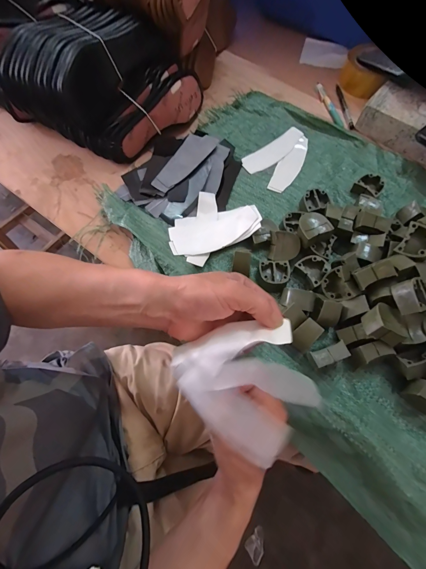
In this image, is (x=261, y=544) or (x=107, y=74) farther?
(x=261, y=544)

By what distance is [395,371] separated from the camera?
363 millimetres

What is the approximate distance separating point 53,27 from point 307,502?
4.319ft

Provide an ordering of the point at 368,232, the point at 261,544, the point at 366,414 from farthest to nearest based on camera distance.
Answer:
1. the point at 261,544
2. the point at 368,232
3. the point at 366,414

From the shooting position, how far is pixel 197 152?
476 millimetres

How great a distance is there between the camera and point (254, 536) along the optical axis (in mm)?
858

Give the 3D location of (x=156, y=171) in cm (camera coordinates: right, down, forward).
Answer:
(-9.4, -18.8, 46.1)

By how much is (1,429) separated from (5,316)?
0.422 ft

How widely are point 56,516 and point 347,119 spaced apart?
2.458 ft

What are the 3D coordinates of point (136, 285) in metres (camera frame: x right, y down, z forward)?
(-0.078, 0.001, 0.282)

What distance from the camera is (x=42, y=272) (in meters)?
0.300

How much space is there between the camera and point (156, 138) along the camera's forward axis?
1.701ft

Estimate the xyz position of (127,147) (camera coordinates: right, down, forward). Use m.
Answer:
(-0.153, -0.244, 0.491)

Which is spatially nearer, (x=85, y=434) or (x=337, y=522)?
(x=85, y=434)

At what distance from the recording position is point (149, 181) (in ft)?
1.508

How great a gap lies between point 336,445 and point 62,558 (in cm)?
31.5

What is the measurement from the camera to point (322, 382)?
1.160 feet

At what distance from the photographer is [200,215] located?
17.93 inches

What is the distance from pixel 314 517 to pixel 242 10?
4.688ft

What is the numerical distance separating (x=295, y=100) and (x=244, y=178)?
0.241 metres

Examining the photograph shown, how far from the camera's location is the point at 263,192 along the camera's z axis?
48.3 centimetres

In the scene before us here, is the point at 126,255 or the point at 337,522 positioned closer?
the point at 126,255

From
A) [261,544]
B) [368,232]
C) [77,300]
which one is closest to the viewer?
[77,300]
